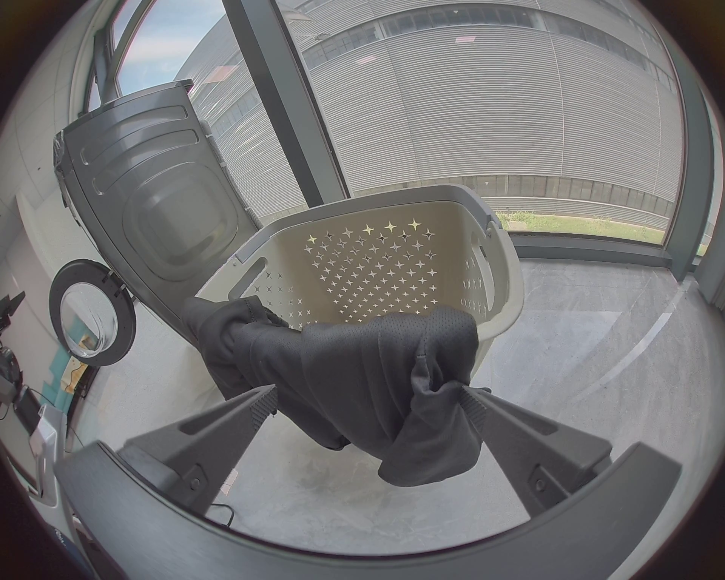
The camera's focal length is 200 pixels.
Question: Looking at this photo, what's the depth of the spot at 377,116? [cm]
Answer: 46.2 centimeters

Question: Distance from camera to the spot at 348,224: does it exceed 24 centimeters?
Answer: Yes

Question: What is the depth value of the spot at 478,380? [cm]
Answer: 35.3 centimeters

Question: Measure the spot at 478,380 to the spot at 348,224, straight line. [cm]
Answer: 41.2 centimeters

